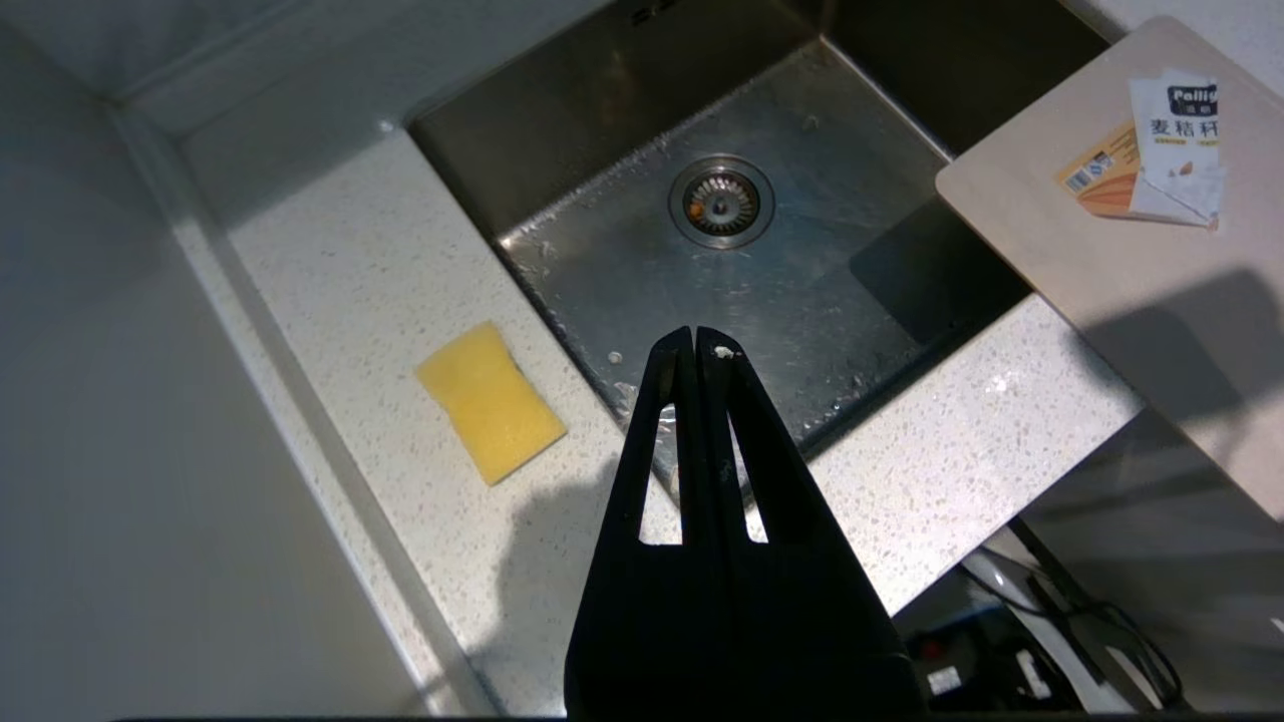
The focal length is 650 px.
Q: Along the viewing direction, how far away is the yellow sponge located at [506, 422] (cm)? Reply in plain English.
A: The estimated depth of the yellow sponge located at [506, 422] from the camera is 41.3 cm.
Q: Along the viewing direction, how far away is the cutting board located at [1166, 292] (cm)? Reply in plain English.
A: The estimated depth of the cutting board located at [1166, 292] from the camera is 44.3 cm.
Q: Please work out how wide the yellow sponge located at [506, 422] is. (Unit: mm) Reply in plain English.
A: The yellow sponge located at [506, 422] measures 54 mm across.
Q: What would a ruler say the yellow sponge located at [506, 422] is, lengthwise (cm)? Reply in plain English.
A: Tip to tip, the yellow sponge located at [506, 422] measures about 9.5 cm.
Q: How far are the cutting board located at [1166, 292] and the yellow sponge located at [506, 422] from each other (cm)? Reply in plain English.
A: As the crow flies, the cutting board located at [1166, 292] to the yellow sponge located at [506, 422] is 45.4 cm.
